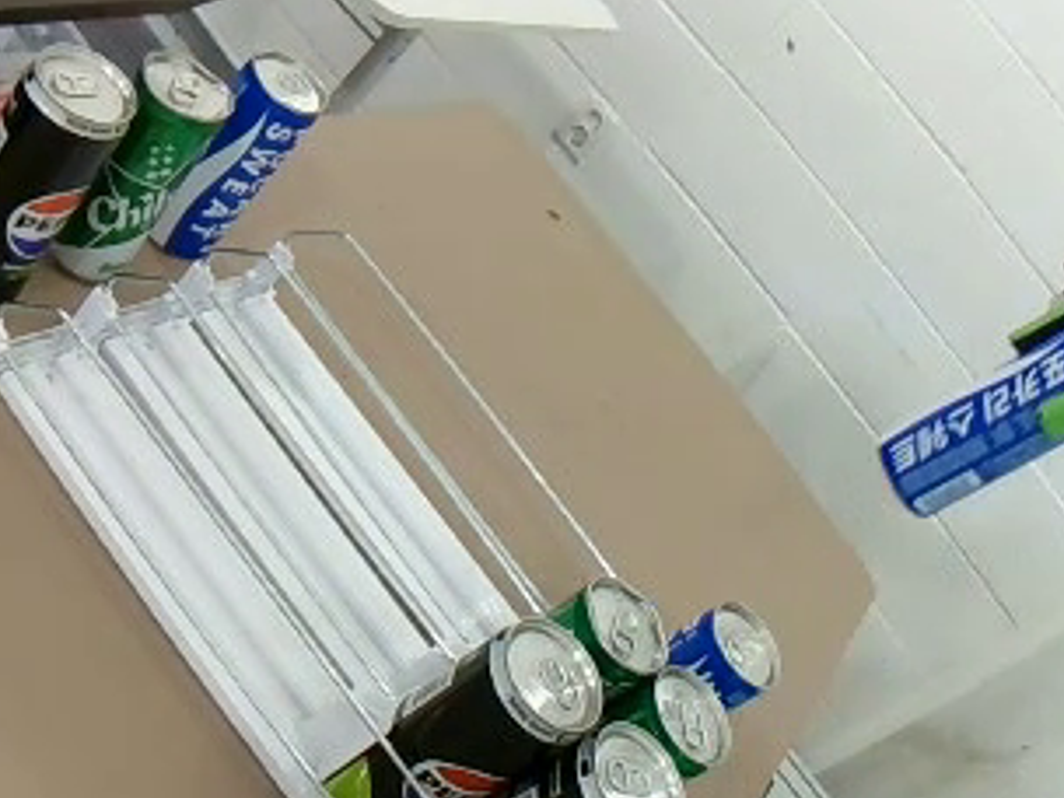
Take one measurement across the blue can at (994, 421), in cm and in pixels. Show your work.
Real span ~ 4.5 cm
Edge pixels: (977, 388), (1018, 466)
Span in pixels = sqrt((1018 - 977)**2 + (466 - 388)**2) = 88 px
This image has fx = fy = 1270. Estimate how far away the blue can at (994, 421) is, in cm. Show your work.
Depth = focal length * real span / span in pixels = 1270 * 4.5 / 88 = 64.9 cm
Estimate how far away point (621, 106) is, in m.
2.08
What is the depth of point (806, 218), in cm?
200.5
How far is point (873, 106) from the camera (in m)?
1.89
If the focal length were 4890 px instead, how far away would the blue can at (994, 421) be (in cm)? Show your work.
Depth = focal length * real span / span in pixels = 4890 * 4.5 / 88 = 250.1 cm
